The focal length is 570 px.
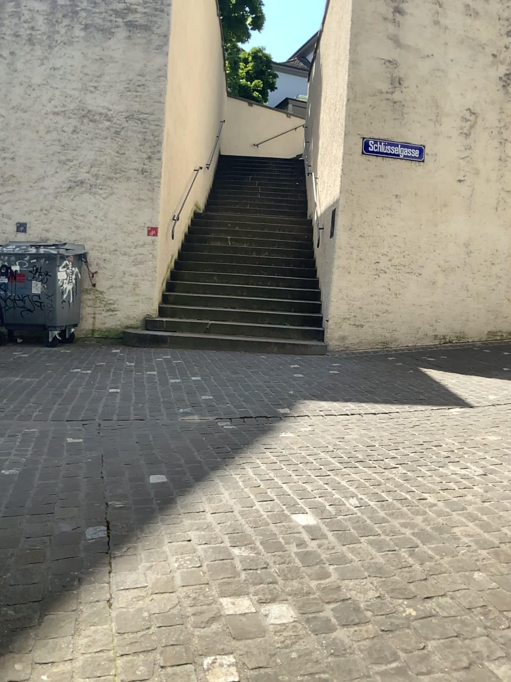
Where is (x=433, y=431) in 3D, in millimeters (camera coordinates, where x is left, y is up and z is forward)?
(-1215, -634, 3873)

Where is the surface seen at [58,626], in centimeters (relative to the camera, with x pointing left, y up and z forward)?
(56, -81, 159)

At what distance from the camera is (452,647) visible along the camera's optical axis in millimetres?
1607

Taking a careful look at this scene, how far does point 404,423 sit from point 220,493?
1.92 meters

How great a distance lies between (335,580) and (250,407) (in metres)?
2.67

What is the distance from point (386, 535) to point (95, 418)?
7.93 feet

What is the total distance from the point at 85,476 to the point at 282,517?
1026mm

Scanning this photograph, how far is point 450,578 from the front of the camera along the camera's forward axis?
1973 mm

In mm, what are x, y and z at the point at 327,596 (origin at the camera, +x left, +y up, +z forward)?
(-227, -828, 1816)

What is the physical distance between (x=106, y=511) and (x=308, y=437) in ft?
5.47

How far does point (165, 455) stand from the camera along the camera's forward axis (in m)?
3.20

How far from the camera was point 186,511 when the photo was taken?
2.40m

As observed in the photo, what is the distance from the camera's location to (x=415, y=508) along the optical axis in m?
2.54

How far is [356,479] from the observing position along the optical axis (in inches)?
114

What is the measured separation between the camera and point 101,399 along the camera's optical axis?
15.1 ft

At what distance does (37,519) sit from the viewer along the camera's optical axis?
2.27m

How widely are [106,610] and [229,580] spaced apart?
0.40 metres

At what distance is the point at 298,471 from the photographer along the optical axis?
300 cm
